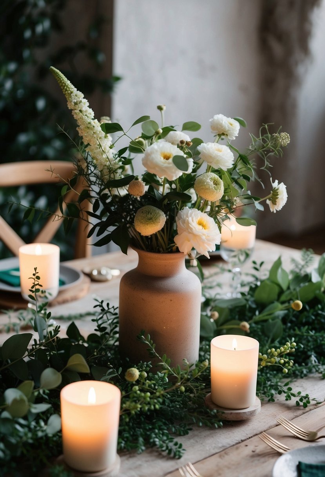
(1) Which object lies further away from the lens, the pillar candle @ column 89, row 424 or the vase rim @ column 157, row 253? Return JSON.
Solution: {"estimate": "vase rim"}
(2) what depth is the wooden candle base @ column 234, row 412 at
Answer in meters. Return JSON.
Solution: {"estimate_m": 1.25}
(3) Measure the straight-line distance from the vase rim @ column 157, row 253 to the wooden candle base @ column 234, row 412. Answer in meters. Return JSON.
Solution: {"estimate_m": 0.27}
